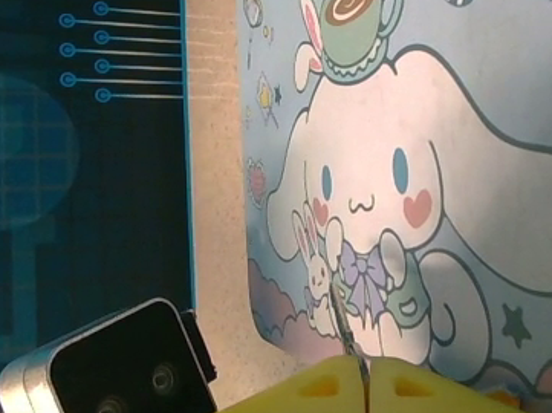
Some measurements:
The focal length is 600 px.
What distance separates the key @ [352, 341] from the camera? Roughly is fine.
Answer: Depth: 13 cm.
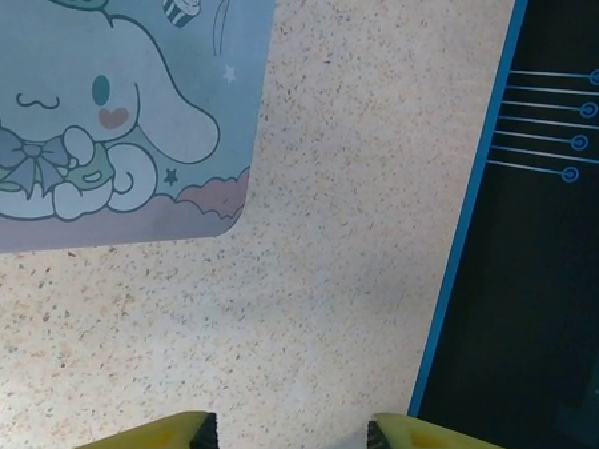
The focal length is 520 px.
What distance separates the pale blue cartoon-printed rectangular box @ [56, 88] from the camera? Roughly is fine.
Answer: Depth: 13 cm.
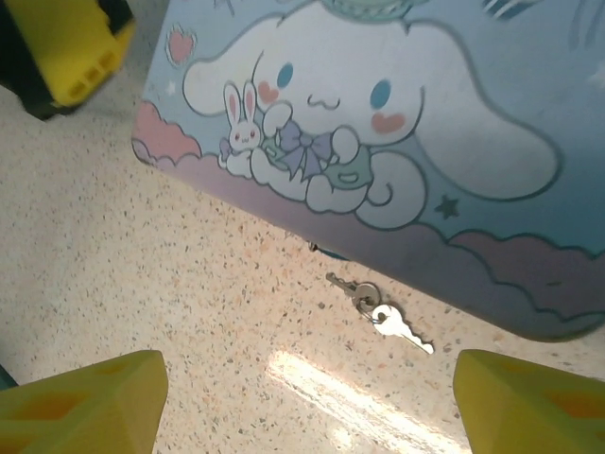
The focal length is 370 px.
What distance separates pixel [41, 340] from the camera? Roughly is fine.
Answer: Depth: 33 cm.
